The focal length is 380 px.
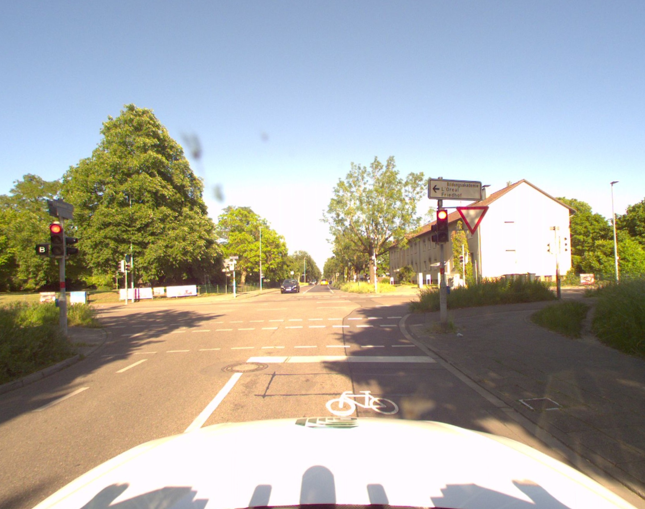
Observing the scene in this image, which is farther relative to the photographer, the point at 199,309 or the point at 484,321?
the point at 199,309

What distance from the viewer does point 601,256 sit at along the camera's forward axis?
113 feet

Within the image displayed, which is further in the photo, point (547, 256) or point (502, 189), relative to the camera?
point (502, 189)

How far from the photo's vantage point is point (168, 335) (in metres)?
10.6

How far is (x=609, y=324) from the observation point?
23.8 feet

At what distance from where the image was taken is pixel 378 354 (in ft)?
23.2

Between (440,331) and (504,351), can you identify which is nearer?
(504,351)

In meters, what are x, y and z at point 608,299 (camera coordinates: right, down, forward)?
(5.46, 0.86, 7.21)

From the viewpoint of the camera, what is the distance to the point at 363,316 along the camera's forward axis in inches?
549

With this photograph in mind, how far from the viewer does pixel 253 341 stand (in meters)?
8.87

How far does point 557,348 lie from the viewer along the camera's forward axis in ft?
22.3

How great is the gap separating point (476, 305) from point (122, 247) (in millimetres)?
26585

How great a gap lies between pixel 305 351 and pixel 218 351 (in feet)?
6.05

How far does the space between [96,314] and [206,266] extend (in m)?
18.9

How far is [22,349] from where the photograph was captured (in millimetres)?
6615

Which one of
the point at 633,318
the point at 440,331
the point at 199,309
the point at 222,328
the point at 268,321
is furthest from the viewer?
the point at 199,309

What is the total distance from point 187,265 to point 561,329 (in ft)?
93.2

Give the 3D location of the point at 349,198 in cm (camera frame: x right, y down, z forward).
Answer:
(275, -582, 4040)

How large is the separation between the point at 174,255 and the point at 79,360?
2259 cm

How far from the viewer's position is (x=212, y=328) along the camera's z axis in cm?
1176

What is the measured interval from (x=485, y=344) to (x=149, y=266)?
29.6 meters

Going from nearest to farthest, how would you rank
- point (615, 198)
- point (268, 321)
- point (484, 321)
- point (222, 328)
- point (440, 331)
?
point (440, 331) < point (484, 321) < point (222, 328) < point (268, 321) < point (615, 198)

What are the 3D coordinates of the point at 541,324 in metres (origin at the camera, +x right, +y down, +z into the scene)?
(5.29, 1.68, 9.08)
